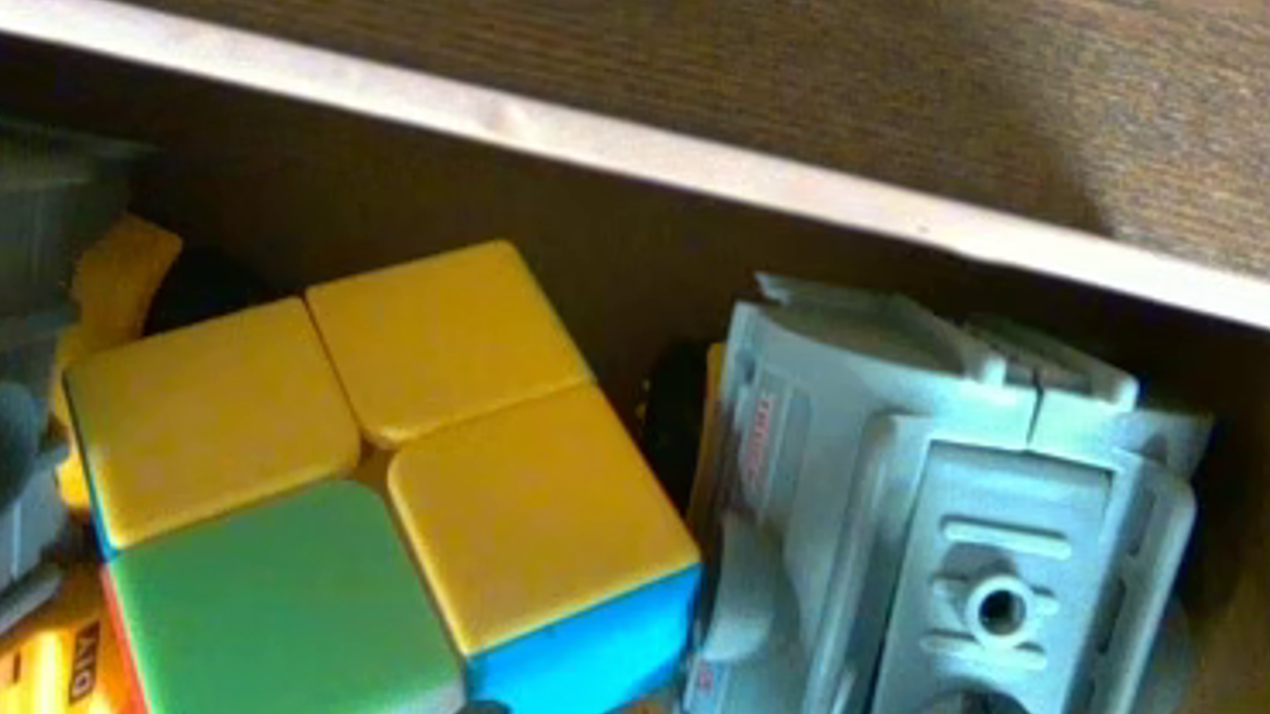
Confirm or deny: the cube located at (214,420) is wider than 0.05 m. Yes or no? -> No
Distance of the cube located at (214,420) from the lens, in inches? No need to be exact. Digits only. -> 5
